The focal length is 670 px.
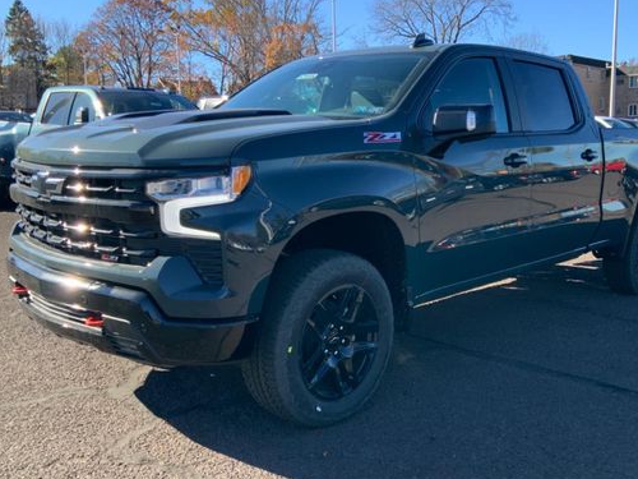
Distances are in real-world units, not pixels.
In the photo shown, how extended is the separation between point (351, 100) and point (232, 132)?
111 cm

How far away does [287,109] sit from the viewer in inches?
166

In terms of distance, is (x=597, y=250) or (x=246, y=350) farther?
(x=597, y=250)

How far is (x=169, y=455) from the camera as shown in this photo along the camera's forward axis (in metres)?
3.20

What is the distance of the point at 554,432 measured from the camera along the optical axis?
3.40 metres

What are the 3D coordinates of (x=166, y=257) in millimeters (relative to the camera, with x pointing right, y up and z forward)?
(-657, -77, 2930)

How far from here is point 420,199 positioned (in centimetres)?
369

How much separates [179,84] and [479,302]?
4224 centimetres

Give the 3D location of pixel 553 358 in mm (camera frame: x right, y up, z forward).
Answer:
(1585, -803, 4501)

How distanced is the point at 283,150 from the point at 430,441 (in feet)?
5.23

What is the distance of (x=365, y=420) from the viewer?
3.55 meters

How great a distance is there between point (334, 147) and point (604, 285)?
14.4 feet

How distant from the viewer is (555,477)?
117 inches

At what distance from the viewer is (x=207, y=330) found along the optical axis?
2.91 m

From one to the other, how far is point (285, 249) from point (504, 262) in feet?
5.98

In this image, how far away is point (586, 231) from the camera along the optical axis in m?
5.30

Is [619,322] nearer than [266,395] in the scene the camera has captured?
No

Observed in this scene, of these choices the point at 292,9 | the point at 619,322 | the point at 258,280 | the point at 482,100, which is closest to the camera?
the point at 258,280

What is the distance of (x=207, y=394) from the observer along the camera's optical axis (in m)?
3.89

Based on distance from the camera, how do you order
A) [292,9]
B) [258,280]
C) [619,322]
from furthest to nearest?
1. [292,9]
2. [619,322]
3. [258,280]

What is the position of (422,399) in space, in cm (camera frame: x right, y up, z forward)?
(59, -91, 382)

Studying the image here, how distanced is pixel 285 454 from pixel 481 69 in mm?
2723

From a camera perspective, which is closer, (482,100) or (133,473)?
(133,473)
